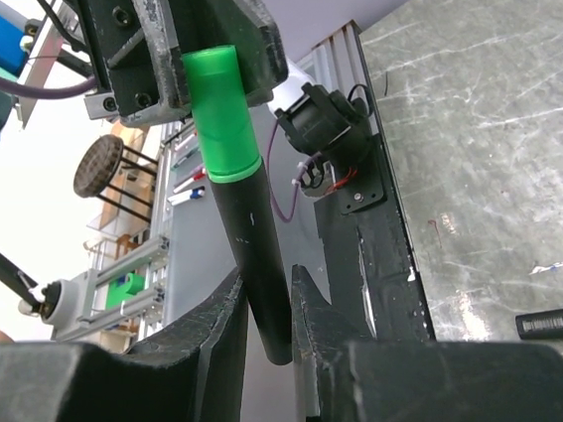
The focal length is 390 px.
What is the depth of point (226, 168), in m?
0.099
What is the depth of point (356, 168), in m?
0.570
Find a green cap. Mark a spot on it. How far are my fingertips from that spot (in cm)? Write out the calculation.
Where the fingertips would meet: pixel (270, 272), depth ≈ 14.9 cm
Green cap: pixel (227, 140), depth ≈ 9.7 cm
Ahead = object depth − fingertip depth = 9.7 − 14.9 = -5.2 cm
Right of the fingertips ≈ -0.9 cm
Down from the fingertips ≈ -3.9 cm
Straight-line distance = √(ahead² + right² + down²) = √((-5.2)² + (-0.9)² + (-3.9)²) = 6.6 cm
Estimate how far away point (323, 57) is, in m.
0.743
